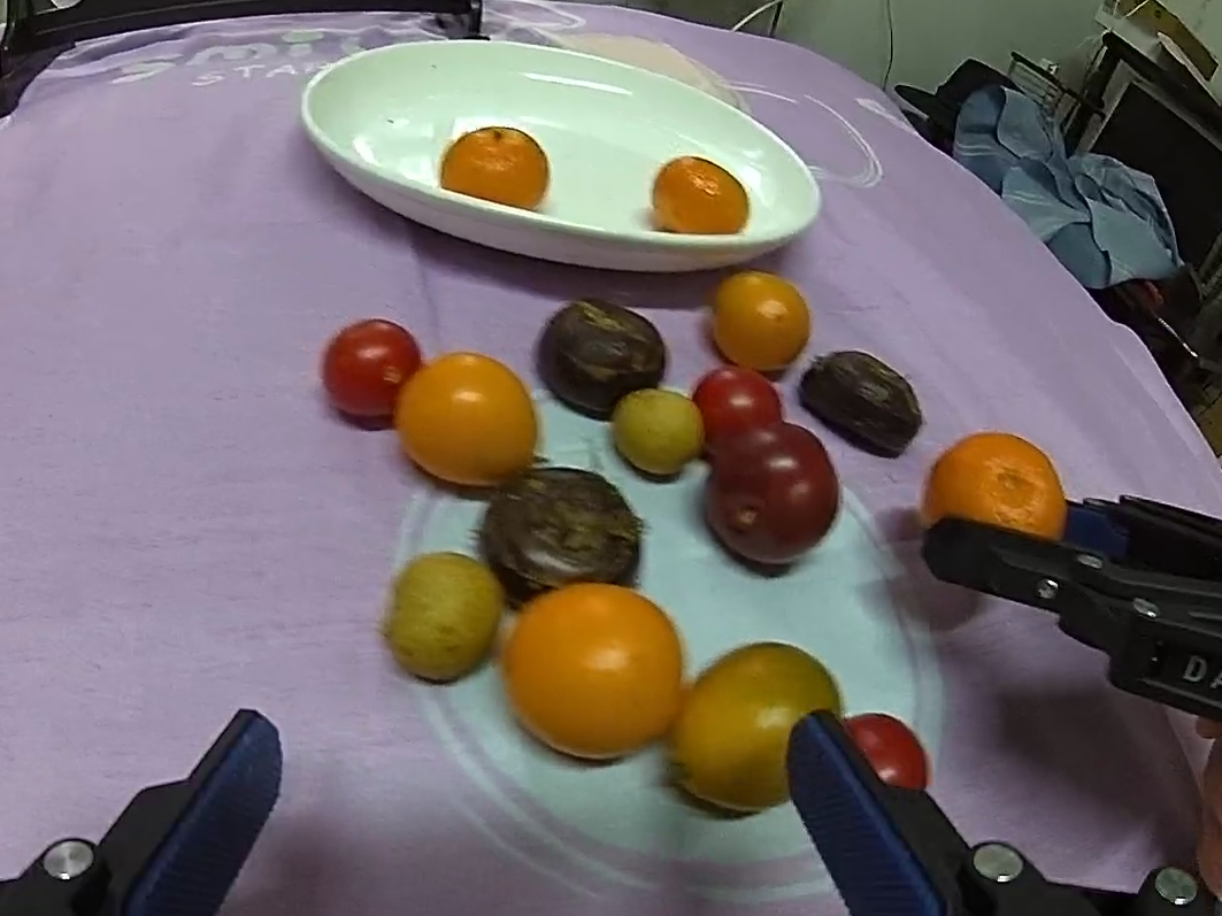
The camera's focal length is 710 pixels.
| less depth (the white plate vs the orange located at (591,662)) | The orange |
